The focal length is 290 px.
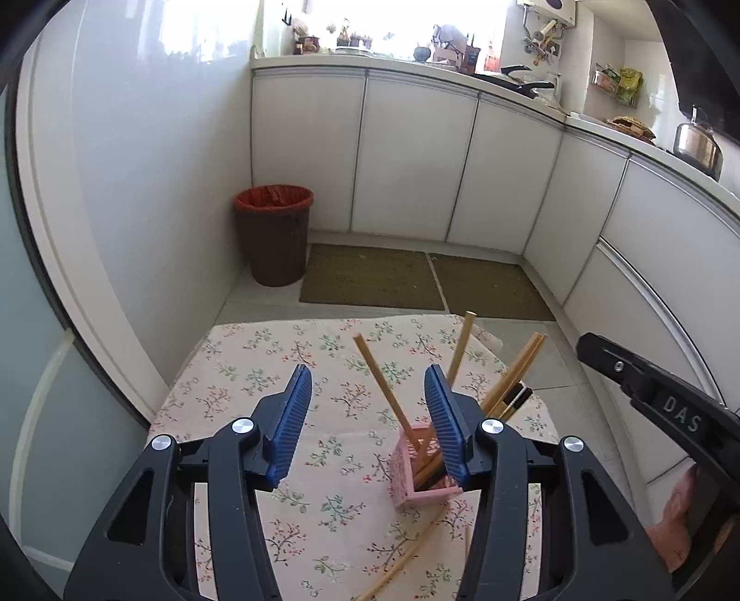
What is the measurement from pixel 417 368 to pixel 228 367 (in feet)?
0.960

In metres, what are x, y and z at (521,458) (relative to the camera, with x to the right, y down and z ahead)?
(0.042, 0.043, 0.062)

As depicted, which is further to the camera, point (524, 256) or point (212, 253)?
point (524, 256)

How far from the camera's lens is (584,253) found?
782mm

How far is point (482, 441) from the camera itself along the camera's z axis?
0.240 ft

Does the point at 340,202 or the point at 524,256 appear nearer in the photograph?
the point at 340,202

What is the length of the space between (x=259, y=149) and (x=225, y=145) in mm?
223

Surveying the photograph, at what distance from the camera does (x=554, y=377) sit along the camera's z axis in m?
0.764

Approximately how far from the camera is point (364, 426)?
1.160 feet

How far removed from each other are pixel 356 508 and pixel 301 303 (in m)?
0.714

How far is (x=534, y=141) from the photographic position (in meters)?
0.848

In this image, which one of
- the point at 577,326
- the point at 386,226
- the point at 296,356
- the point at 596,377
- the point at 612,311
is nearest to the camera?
the point at 296,356

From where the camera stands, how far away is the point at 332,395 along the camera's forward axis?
383 mm

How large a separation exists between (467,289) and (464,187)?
1.315ft

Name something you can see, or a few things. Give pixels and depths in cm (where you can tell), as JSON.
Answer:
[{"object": "red liner", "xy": [275, 200]}, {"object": "floral tablecloth", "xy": [287, 352], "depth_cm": 42.7}, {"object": "pink perforated holder", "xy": [419, 481]}]

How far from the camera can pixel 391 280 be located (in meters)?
1.057

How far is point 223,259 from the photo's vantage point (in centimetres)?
82.0

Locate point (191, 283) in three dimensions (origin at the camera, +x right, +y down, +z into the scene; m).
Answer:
(-0.458, -0.048, 0.632)
